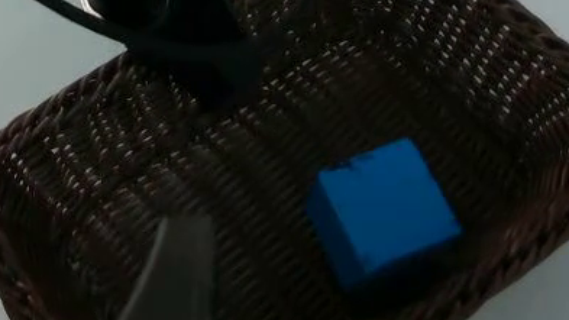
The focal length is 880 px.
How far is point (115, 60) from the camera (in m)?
0.456
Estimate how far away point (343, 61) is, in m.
0.518
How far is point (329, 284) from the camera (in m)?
0.444
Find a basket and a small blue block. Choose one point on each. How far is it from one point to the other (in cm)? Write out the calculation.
Basket: at (414, 47), depth: about 51.3 cm
Small blue block: at (378, 210), depth: about 40.7 cm
Difference across the image: about 8.8 cm
Depth difference = 51.3 - 40.7 = 10.6 cm
Distance = sqrt(difference across the image^2 + depth difference^2) = sqrt(8.8^2 + 10.6^2) = 13.8 cm
